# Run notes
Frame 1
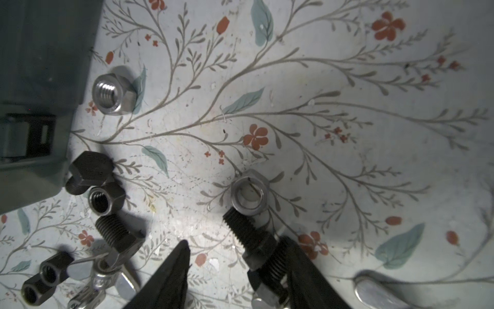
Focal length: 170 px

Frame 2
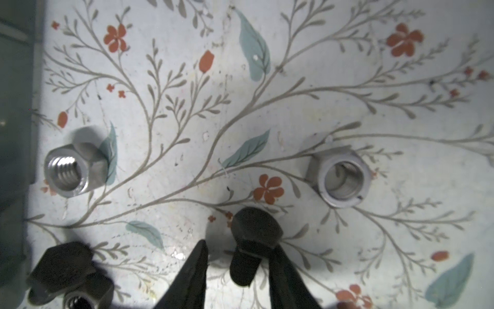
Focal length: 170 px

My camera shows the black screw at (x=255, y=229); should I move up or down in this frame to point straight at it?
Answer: up
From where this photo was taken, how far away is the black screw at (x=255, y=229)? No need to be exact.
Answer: 8 centimeters
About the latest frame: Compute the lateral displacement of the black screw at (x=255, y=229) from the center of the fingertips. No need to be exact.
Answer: 1 centimeter right
